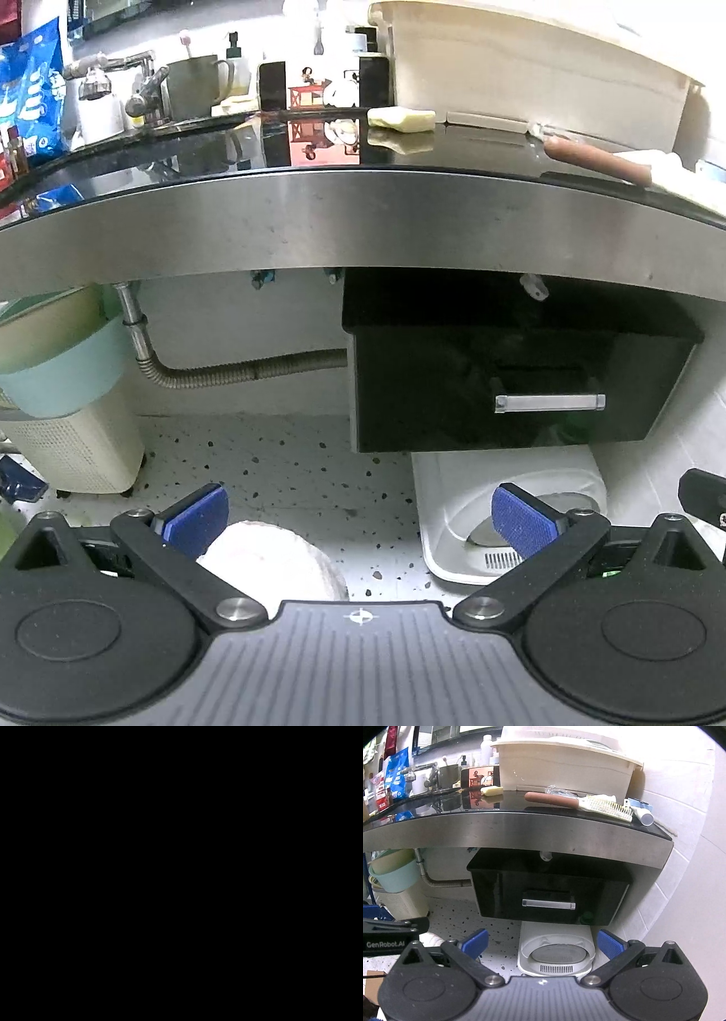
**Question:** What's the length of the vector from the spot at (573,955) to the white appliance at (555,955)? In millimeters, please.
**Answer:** 73

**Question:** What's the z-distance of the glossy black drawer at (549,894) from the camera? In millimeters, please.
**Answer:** 468

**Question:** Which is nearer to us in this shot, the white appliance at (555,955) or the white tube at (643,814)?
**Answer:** white tube

